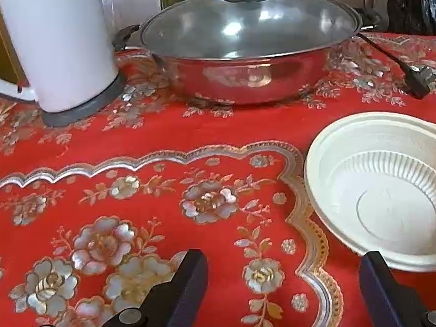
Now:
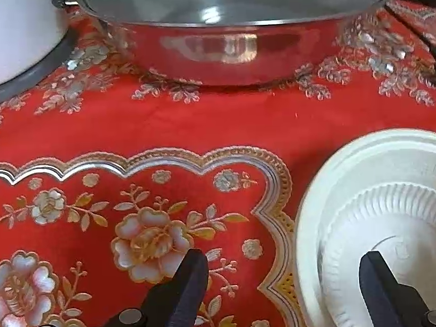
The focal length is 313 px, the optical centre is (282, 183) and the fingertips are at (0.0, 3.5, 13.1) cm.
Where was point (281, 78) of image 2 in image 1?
[290, 96]
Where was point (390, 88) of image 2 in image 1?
[370, 97]
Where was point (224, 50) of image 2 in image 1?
[248, 78]
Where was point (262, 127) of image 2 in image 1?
[279, 128]
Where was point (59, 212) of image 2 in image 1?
[135, 189]
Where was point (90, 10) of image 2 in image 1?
[152, 52]
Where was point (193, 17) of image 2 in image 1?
[219, 59]
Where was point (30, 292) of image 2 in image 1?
[112, 242]
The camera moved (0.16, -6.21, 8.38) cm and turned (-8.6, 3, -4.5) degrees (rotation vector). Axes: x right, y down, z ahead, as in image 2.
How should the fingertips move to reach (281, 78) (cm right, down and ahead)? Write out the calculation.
In image 1: (290, 96)
Lens distortion: small
With the camera's turn undone = (290, 96) rotated by (8.6, -3, 4.5) degrees = (283, 43)
Disparity in y = 43 − 78 = -35 px
Pixels from centre = 43 − 183 = -140 px
Depth = (focal length × move down − pixels from centre × move ahead) ÷ disparity = (313 × (-6.21) − (-140) × 8.38) ÷ (-35) = (-1943.73 − (-1173.2)) ÷ (-35) = -770.53 ÷ (-35) = 22.0 cm
Right of the camera ≈ 0.0 cm
Down from the camera ≈ -7.7 cm
Offset = (right, down, depth) − fingertips = (0.0, -7.7, 22.0) − (0.0, 3.5, 13.1) = (0.0, -11.2, 8.9) cm
Between the fingers? no
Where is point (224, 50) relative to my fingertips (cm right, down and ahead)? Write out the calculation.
In image 1: (248, 78)
Lens distortion: too large to triangulate
Depth ≈ 17.5 cm
Right of the camera ≈ -3.5 cm
Down from the camera ≈ -8.1 cm
Offset = (right, down, depth) − fingertips = (-3.5, -8.1, 17.5) − (0.0, 3.5, 13.1) = (-3.5, -11.6, 4.4) cm
Between the fingers? no
